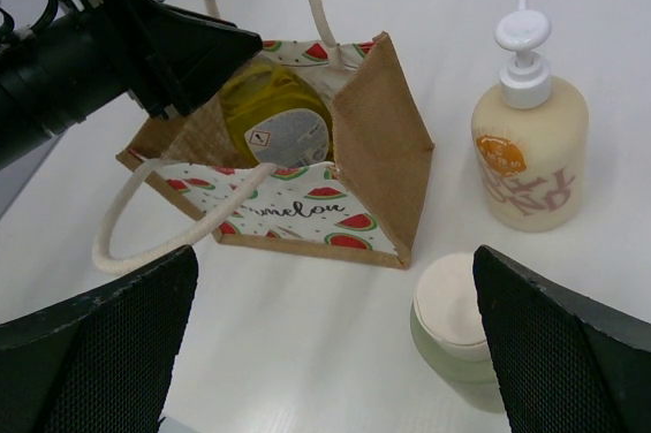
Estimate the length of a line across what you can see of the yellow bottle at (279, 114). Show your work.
Actual size ~ 8.7 cm
Edges: (227, 129), (321, 102)
Apparent size = sqrt((321 - 227)**2 + (129 - 102)**2) = 98 px
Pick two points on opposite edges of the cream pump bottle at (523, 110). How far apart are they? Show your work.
Actual size ~ 7.1 cm
Edges: (476, 107), (587, 116)
Apparent size = sqrt((587 - 476)**2 + (116 - 107)**2) = 111 px
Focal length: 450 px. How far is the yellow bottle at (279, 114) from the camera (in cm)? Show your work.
Distance = focal length * actual size / apparent size = 450 * 8.7 / 98 = 39.9 cm
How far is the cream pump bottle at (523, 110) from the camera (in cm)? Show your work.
Distance = focal length * actual size / apparent size = 450 * 7.1 / 111 = 28.8 cm
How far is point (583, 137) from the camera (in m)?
0.295
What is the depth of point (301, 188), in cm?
32.5
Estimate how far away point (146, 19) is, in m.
0.271
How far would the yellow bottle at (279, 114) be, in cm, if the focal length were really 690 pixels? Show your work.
Distance = focal length * actual size / apparent size = 690 * 8.7 / 98 = 61.3 cm
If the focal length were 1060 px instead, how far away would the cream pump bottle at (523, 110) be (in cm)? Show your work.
Distance = focal length * actual size / apparent size = 1060 * 7.1 / 111 = 67.8 cm
